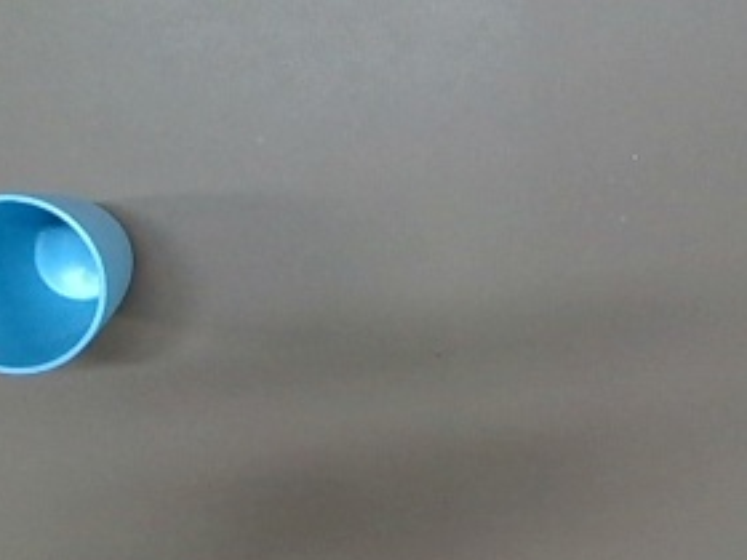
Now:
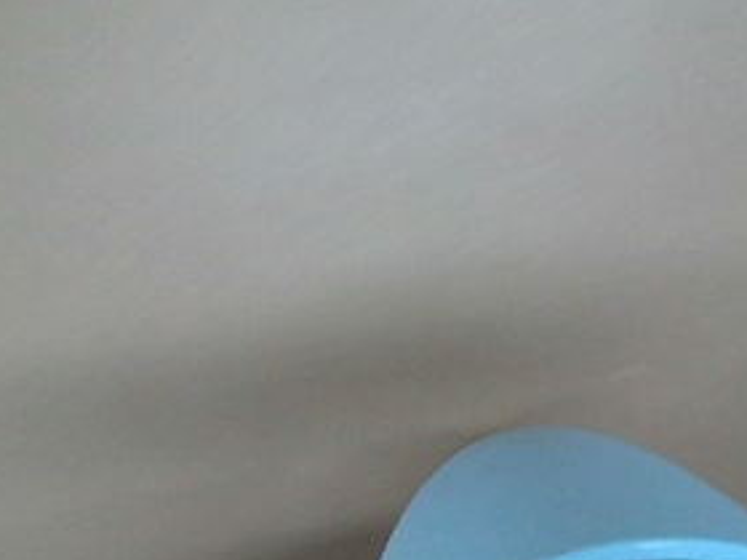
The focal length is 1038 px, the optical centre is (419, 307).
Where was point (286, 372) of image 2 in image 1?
[80, 92]
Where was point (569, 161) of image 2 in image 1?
out of view
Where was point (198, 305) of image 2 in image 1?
[36, 49]
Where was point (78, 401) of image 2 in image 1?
out of view
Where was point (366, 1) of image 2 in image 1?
out of view
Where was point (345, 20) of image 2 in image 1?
out of view
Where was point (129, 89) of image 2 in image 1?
out of view
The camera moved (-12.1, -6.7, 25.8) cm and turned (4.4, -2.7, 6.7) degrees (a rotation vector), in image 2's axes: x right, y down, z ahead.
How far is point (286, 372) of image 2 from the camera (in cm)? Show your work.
Match in image 1: (80, 92)
Lens distortion: small
With the camera's turn undone = (80, 92) rotated by (-4.4, 2.7, -6.7) degrees = (119, 213)
Disparity in x = 119 − 286 = -167 px
Pixels from centre = 119 − 419 = -300 px
Depth = (focal length × move right − pixels from centre × move ahead) ÷ disparity = (1038 × (-12.1) − (-300) × 25.8) ÷ (-167) = (-12559.8 − (-7740)) ÷ (-167) = -4819.8 ÷ (-167) = 28.9 cm
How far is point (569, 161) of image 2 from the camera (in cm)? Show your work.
Match in image 1: out of view, so can't triangulate
Depth ≈ 27.8 cm
